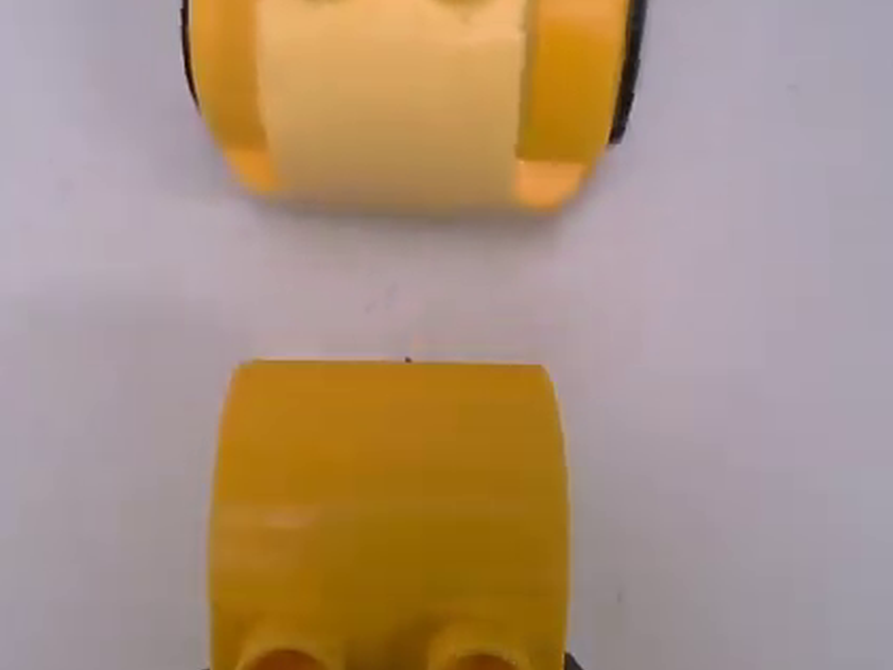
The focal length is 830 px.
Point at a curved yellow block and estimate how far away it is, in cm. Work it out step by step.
Position in the image: (389, 524)
Edge pixels: (213, 635), (565, 635)
Apparent size = 565 - 213 = 352 px
Physical size ≈ 3.2 cm
Distance = focal length * physical size / apparent size = 830 * 3.2 / 352 = 7.5 cm
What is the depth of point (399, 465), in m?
0.077
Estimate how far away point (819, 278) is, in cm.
12.8
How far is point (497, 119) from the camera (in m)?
0.103
